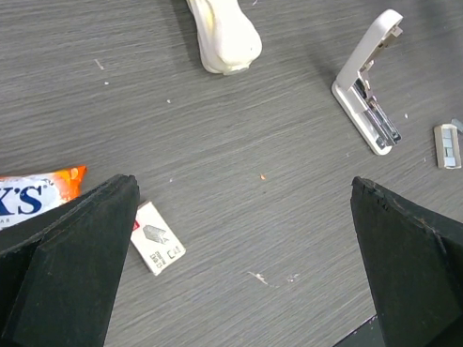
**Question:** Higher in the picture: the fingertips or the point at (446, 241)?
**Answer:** In the picture, the fingertips appear higher than the point at (446, 241).

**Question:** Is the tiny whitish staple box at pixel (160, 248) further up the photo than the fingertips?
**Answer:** No.

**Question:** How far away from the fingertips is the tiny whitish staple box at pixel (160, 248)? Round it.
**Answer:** It's 19 centimeters.

